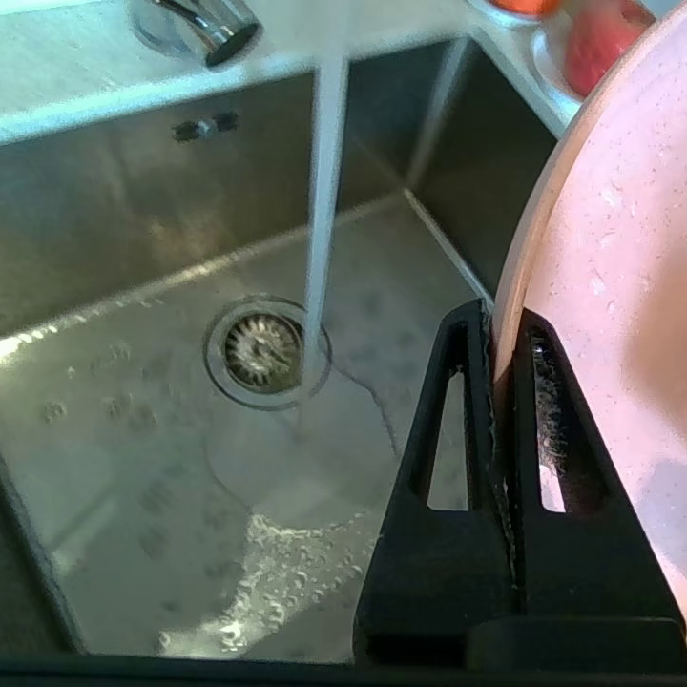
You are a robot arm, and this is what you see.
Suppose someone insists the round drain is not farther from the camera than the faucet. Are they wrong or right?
wrong
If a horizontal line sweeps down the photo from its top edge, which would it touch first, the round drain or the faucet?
the faucet
